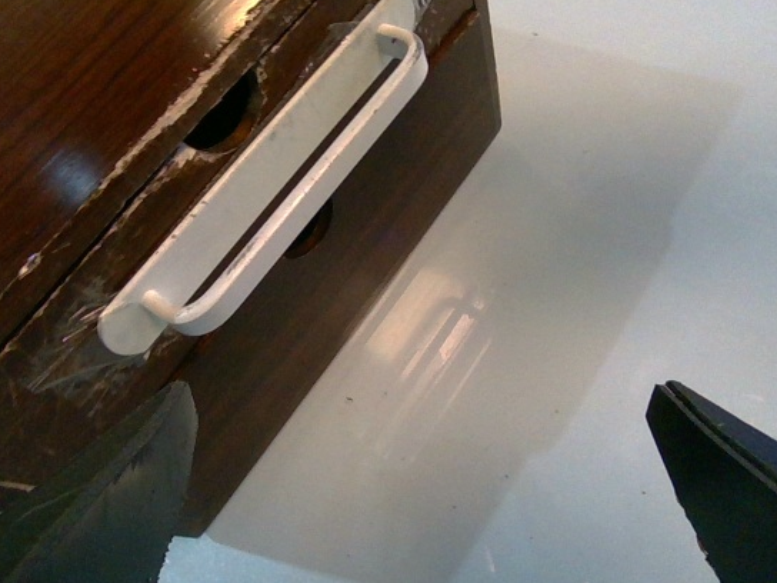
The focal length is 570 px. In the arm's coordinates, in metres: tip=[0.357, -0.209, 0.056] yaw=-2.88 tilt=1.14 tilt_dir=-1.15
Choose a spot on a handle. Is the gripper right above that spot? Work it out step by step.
Handle: at (273, 189)
Spot straight below the gripper: (525, 570)
Gap right in the image: about -0.074 m
Gap up in the image: about 0.132 m
Image right, in the arm's axes = (cos(yaw), sin(yaw)) = (cos(-2.88), sin(-2.88)) = (-0.966, -0.259)
Image up, in the arm's axes = (-sin(yaw), cos(yaw)) = (0.259, -0.966)
Move = gap right * image right + gap up * image up = -0.074 * (-0.966, -0.259) + 0.132 * (0.259, -0.966) = (0.106, -0.108) m
Goal = tip + move = (0.357, -0.209) + (0.106, -0.108) = (0.463, -0.317) m
Distance to move = sqrt(0.106^2 + (-0.108)^2) = 0.151 m
Lined up (within 0.02 m)? 0.151 >= 0.02, so no
